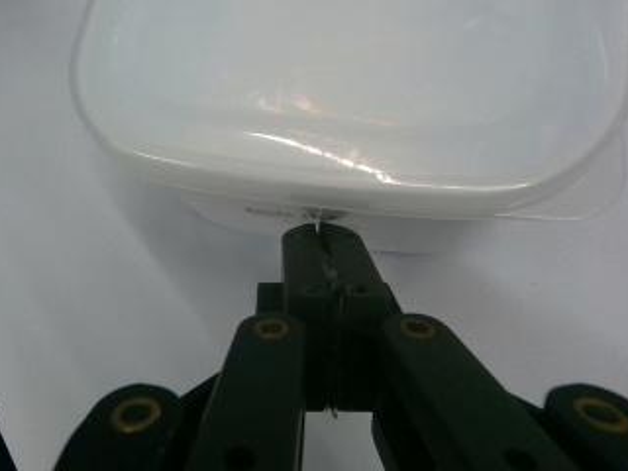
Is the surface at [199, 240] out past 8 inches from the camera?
nope
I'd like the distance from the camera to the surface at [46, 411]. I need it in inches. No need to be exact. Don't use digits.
five inches
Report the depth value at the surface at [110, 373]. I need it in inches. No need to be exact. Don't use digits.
five inches
